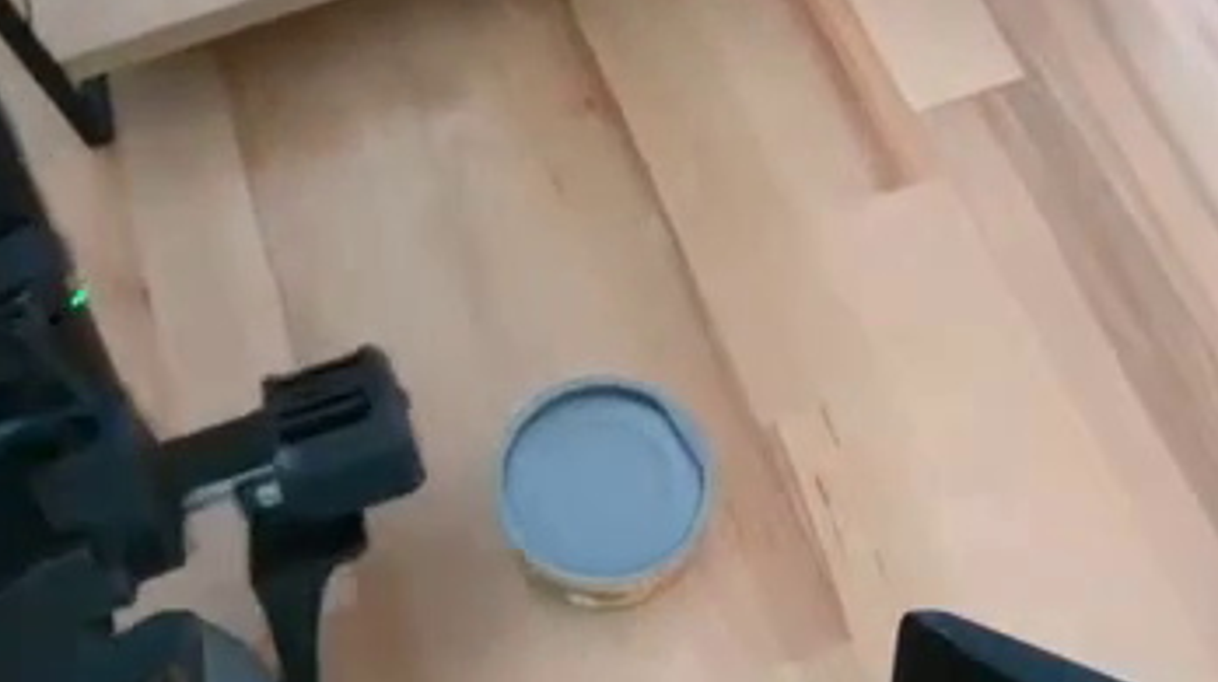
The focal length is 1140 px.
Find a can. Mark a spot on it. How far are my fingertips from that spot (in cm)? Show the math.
Where the fingertips would meet: at (569, 654), depth ~ 10.9 cm
Can: at (603, 452), depth ~ 33.8 cm
Ahead = object depth - fingertip depth = 33.8 - 10.9 = 22.9 cm
Right of the fingertips ~ 3.2 cm
Down from the fingertips ~ -2.1 cm
Distance = sqrt(ahead**2 + right**2 + down**2) = sqrt(22.9**2 + 3.2**2 + (-2.1)**2) = 23.2 cm
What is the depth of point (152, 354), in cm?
40.5
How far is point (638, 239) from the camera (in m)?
0.391
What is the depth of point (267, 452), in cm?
25.5
